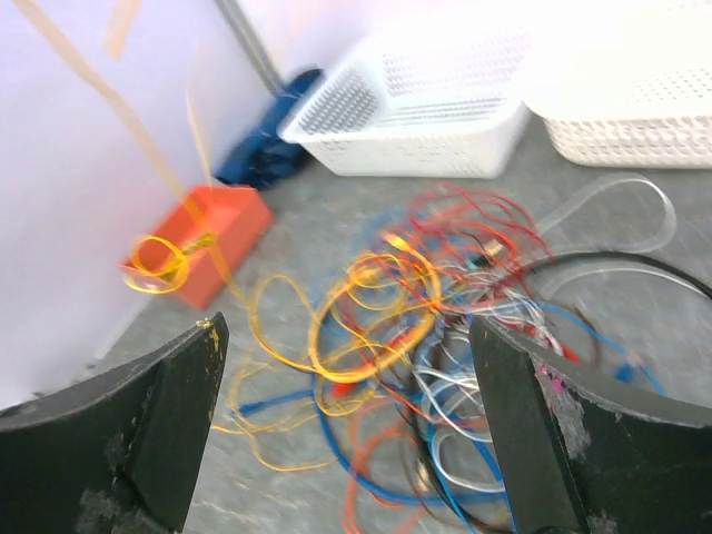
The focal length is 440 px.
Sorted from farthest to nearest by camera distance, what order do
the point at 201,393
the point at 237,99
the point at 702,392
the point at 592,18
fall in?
the point at 237,99, the point at 592,18, the point at 702,392, the point at 201,393

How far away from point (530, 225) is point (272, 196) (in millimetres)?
447

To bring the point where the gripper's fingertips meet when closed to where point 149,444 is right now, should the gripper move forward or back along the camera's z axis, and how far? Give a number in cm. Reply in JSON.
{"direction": "back", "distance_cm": 5.6}

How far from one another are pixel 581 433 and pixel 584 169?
0.49m

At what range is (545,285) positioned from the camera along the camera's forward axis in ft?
1.36

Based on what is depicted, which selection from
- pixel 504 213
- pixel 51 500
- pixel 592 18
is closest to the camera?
pixel 51 500

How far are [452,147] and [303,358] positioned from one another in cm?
29.8

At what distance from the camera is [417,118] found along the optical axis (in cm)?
70.8

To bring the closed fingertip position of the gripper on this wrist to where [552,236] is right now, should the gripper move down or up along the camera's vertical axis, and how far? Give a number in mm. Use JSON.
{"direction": "up", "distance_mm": 54}

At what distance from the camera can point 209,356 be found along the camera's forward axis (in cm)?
13.1

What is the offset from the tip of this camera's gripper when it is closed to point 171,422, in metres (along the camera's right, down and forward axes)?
(-0.042, 0.016, -0.045)

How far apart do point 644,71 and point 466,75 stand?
236 mm

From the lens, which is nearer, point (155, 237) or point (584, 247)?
point (584, 247)

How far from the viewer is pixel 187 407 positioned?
0.373 feet

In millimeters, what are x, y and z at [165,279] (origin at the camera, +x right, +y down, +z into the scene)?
(-280, 17, 643)

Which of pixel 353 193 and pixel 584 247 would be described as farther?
pixel 353 193

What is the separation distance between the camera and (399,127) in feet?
2.34

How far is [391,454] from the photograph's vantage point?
1.231 feet

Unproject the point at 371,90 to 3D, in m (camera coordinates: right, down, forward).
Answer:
(0.030, -0.312, 0.763)

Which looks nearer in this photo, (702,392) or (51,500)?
(51,500)

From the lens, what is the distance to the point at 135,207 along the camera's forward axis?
0.76m

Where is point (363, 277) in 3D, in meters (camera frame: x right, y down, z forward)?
(0.011, 0.011, 0.509)

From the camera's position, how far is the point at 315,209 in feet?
2.21

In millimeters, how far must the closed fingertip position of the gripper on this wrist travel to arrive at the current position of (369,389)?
290

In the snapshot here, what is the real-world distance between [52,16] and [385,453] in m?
0.75

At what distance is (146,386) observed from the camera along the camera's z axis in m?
0.09

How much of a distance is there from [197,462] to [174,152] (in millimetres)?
785
